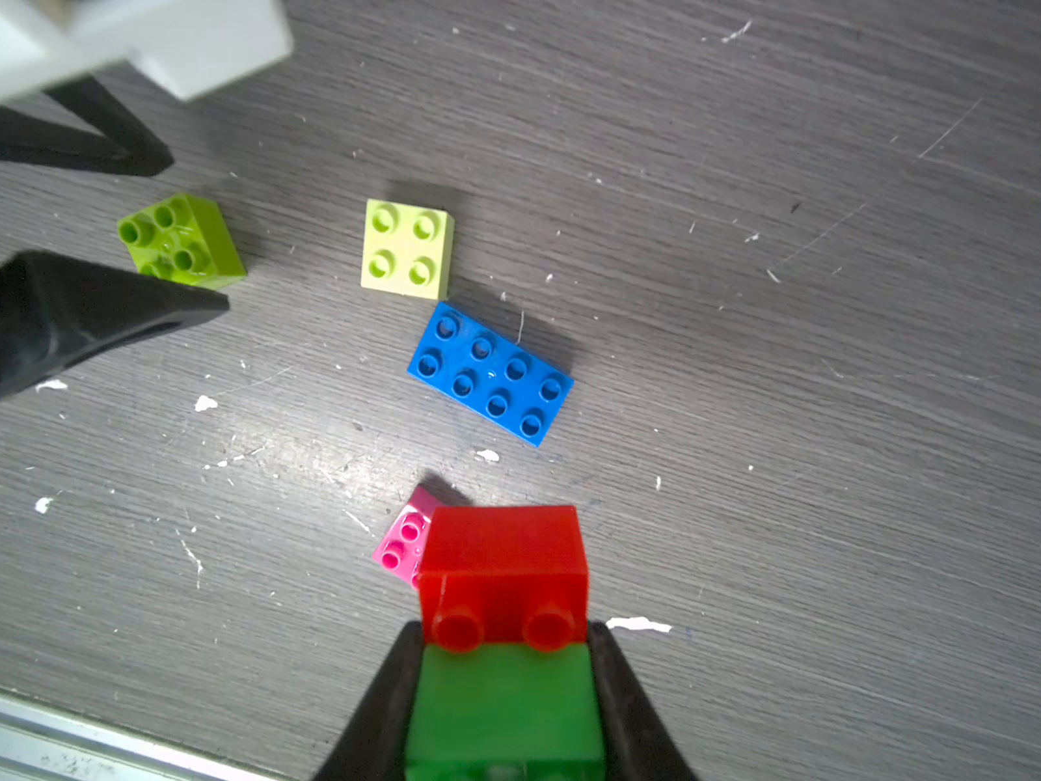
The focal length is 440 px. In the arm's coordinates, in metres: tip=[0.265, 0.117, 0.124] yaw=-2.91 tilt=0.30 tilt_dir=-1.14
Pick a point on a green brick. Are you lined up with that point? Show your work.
Green brick: at (502, 703)
Where the gripper would land: (536, 465)
Gap right in the image ≈ -0.001 m
Gap up in the image ≈ 0.008 m (measured parallel to the ground, though from here the point appears below the landing spot)
Image right, in the arm's axes = (cos(yaw), sin(yaw)) = (cos(-2.91), sin(-2.91)) = (-0.973, -0.230)
Image up, in the arm's axes = (-sin(yaw), cos(yaw)) = (0.230, -0.973)
Move = gap right × image right + gap up × image up = -0.001 × (-0.973, -0.230) + 0.008 × (0.230, -0.973) = (0.003, -0.008) m
Target = tip + move = (0.265, 0.117) + (0.003, -0.008) = (0.268, 0.109) m
Length of the move = √(0.003² + (-0.008)²) = 0.009 m
Lined up (within 0.02 m)? 0.009 < 0.02, so yes
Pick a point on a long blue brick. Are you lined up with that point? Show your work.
Long blue brick: at (490, 375)
Where the gripper would land: (536, 465)
Gap right in the image ≈ -0.019 m
Gap up in the image ≈ 0.042 m
Image right, in the arm's axes = (cos(yaw), sin(yaw)) = (cos(-2.91), sin(-2.91)) = (-0.973, -0.230)
Image up, in the arm's axes = (-sin(yaw), cos(yaw)) = (0.230, -0.973)
Move = gap right × image right + gap up × image up = -0.019 × (-0.973, -0.230) + 0.042 × (0.230, -0.973) = (0.028, -0.036) m
Target = tip + move = (0.265, 0.117) + (0.028, -0.036) = (0.293, 0.081) m
Length of the move = √(0.028² + (-0.036)²) = 0.046 m
Lined up (within 0.02 m)? 0.046 ≥ 0.02, so no
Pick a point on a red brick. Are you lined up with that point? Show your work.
Red brick: at (502, 562)
Where the gripper would land: (536, 465)
Gap right in the image ≈ -0.002 m
Gap up in the image ≈ 0.025 m (measured parallel to the ground, though from here the point appears below the landing spot)
Image right, in the arm's axes = (cos(yaw), sin(yaw)) = (cos(-2.91), sin(-2.91)) = (-0.973, -0.230)
Image up, in the arm's axes = (-sin(yaw), cos(yaw)) = (0.230, -0.973)
Move = gap right × image right + gap up × image up = -0.002 × (-0.973, -0.230) + 0.025 × (0.230, -0.973) = (0.008, -0.024) m
Target = tip + move = (0.265, 0.117) + (0.008, -0.024) = (0.273, 0.093) m
Length of the move = √(0.008² + (-0.024)²) = 0.025 m
Lined up (within 0.02 m)? 0.025 ≥ 0.02, so no
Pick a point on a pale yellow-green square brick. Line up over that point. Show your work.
Pale yellow-green square brick: at (407, 249)
Where the gripper would land: (536, 465)
Gap right in the image ≈ -0.051 m
Gap up in the image ≈ 0.089 m
Image right, in the arm's axes = (cos(yaw), sin(yaw)) = (cos(-2.91), sin(-2.91)) = (-0.973, -0.230)
Image up, in the arm's axes = (-sin(yaw), cos(yaw)) = (0.230, -0.973)
Move = gap right × image right + gap up × image up = -0.051 × (-0.973, -0.230) + 0.089 × (0.230, -0.973) = (0.070, -0.075) m
Target = tip + move = (0.265, 0.117) + (0.070, -0.075) = (0.335, 0.042) m
Length of the move = √(0.070² + (-0.075)²) = 0.103 m
Lined up before the move (within 0.02 m)? 0.103 ≥ 0.02, so no
